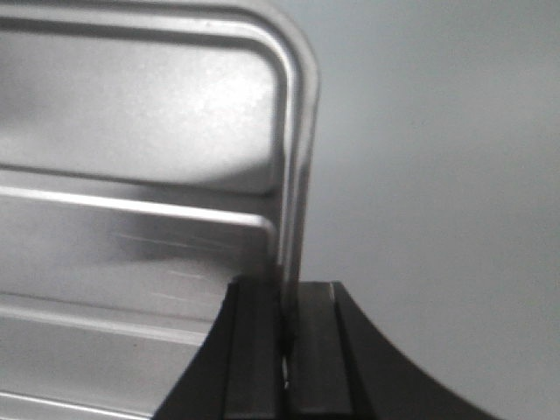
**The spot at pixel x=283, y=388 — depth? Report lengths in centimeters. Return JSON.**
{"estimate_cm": 8.0}

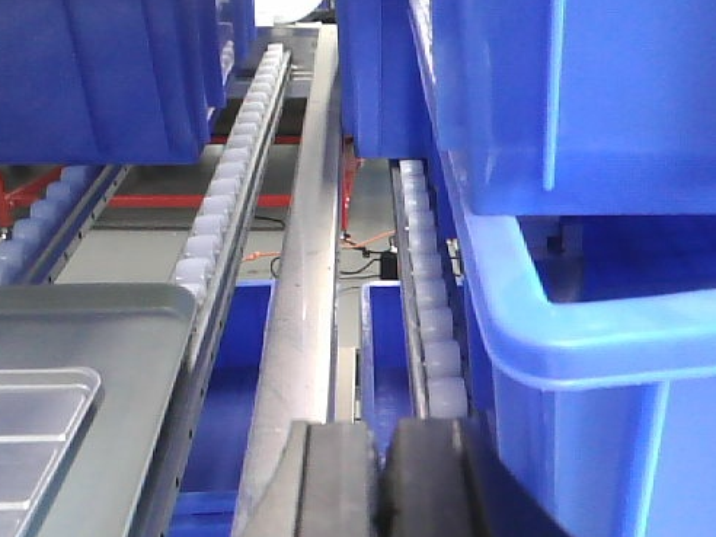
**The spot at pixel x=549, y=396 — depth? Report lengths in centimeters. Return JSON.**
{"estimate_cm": 20.4}

